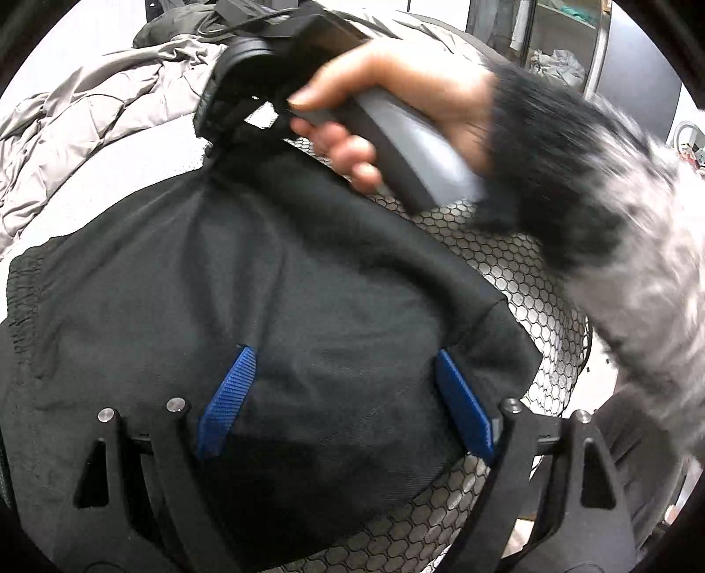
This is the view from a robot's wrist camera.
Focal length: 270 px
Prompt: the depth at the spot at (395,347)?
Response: 12.9 cm

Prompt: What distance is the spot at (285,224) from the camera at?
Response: 17.3 cm

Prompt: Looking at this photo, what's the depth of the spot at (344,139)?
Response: 13.9 cm

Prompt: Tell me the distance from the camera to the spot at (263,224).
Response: 17.8 cm

